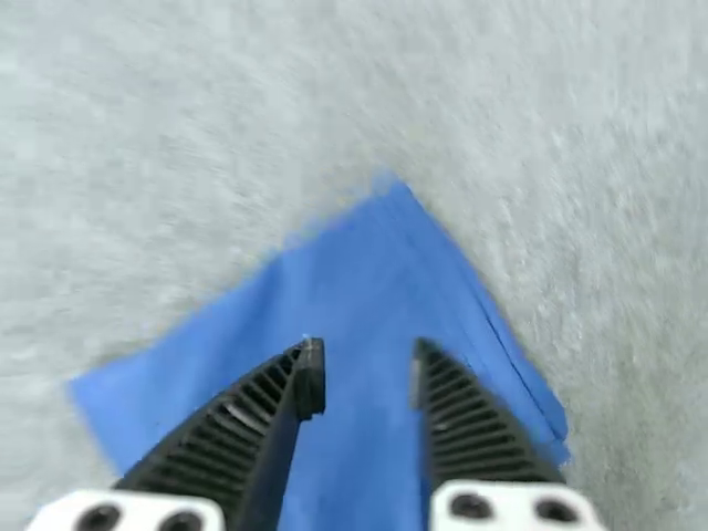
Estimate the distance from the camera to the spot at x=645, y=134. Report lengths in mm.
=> 306
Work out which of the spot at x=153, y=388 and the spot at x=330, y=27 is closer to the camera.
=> spot at x=153, y=388
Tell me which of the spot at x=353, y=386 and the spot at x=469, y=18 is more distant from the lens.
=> spot at x=469, y=18
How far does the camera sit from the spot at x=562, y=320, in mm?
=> 271
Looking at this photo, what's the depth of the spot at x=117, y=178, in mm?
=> 239
